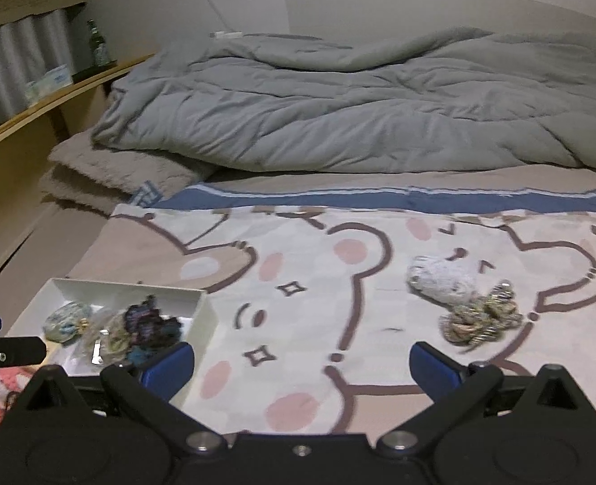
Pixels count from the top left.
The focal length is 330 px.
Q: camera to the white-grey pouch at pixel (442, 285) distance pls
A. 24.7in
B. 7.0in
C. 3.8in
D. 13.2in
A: D. 13.2in
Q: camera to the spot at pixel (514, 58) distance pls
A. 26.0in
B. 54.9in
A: A. 26.0in
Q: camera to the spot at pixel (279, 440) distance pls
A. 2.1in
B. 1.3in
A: A. 2.1in
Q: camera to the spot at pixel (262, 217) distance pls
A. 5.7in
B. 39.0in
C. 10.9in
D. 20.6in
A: D. 20.6in
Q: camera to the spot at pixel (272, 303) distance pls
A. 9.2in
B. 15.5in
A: B. 15.5in
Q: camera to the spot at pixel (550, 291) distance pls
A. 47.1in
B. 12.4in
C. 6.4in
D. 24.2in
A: B. 12.4in
